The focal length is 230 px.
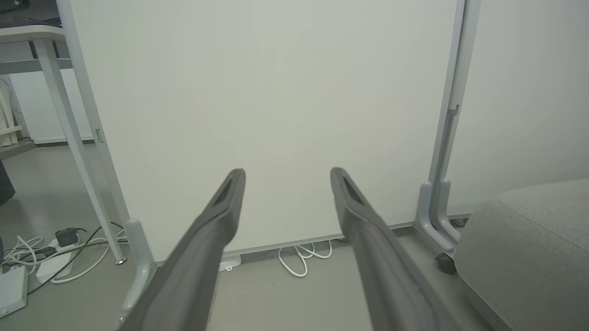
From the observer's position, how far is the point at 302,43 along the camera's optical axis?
565mm

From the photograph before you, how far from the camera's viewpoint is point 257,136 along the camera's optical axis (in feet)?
2.041

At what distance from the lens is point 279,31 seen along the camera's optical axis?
0.546 meters

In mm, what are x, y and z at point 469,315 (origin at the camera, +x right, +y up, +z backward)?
(466, -421, -568)

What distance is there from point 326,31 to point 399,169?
1.587ft

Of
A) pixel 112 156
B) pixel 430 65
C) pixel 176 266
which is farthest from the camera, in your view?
pixel 430 65

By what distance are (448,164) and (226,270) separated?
2.781 feet

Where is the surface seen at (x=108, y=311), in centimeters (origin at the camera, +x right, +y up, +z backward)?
(-54.7, -45.3, -62.3)

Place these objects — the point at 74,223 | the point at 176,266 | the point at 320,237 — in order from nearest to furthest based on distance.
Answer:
the point at 176,266, the point at 320,237, the point at 74,223

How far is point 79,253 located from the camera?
0.848m

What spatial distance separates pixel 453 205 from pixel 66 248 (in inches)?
60.07

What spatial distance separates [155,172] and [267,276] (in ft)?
1.552

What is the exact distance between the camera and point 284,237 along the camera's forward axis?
0.751m

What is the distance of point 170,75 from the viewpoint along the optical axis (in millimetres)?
536

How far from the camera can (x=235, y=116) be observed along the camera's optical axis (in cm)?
59.4

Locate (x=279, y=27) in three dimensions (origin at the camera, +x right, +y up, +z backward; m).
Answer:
(-0.038, 0.318, -0.544)

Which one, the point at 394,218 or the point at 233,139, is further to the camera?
the point at 394,218

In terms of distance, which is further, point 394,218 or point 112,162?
point 394,218

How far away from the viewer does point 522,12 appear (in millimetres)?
624

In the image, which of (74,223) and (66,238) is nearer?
(66,238)

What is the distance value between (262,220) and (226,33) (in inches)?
21.14

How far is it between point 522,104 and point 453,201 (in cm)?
40.5

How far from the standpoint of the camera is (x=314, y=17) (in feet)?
1.801
